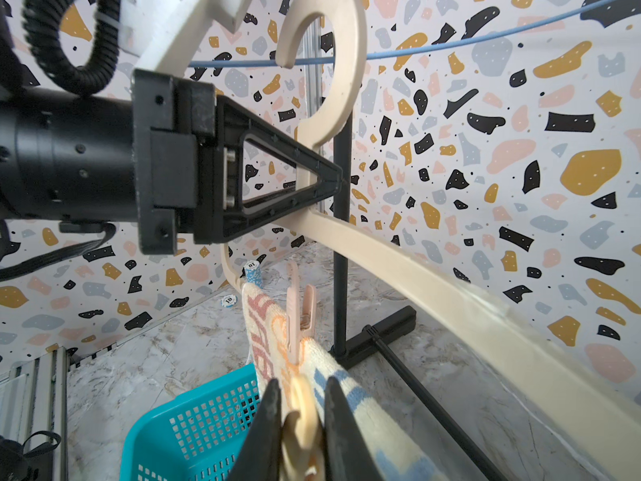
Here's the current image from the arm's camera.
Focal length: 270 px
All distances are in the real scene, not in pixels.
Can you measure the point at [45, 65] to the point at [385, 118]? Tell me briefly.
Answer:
It comes to 0.614 m.
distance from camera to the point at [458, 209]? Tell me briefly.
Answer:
About 0.571 m.
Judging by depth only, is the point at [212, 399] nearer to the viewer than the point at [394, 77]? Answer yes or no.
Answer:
Yes.
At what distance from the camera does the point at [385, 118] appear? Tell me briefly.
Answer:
Approximately 0.621 m.
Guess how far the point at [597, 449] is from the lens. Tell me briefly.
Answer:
That's 0.071 m.
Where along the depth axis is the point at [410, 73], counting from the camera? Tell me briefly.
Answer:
Estimated at 0.546 m.
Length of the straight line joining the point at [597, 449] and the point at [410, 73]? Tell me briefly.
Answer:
My estimate is 0.605 m.
